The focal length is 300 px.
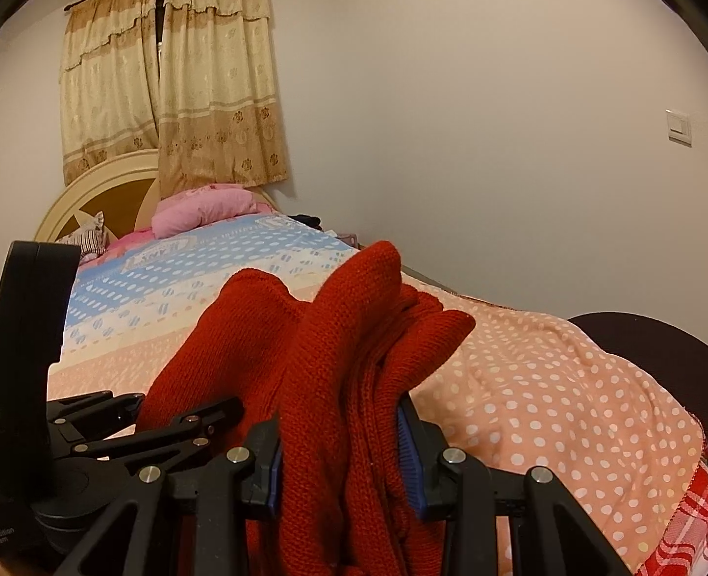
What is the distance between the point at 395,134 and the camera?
1512 mm

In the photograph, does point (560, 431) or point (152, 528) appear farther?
point (560, 431)

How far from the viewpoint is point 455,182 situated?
1.294 metres

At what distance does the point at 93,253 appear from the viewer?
1165 mm

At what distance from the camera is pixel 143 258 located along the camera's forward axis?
89.4 centimetres

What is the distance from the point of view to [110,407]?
0.449 feet

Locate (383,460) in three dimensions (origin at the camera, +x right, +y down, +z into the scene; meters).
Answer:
(0.010, 0.057, 0.090)

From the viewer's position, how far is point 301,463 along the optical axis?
0.244 ft

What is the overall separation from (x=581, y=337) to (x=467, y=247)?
1.123 m

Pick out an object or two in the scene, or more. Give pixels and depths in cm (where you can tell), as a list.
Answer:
- pink pillow (203, 212): 124.5 cm
- rounded headboard (106, 192): 128.8 cm
- red checked cloth (679, 549)

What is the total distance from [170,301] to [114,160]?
1.504m

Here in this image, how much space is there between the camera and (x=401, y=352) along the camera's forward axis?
0.117 m

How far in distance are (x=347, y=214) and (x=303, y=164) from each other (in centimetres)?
48.8

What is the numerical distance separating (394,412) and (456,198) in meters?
1.388

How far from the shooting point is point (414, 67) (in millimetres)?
1207

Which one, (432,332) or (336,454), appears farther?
(432,332)

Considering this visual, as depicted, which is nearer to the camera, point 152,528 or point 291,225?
point 152,528

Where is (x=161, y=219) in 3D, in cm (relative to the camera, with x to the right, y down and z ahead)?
(-89.3, -34.6, 119.1)
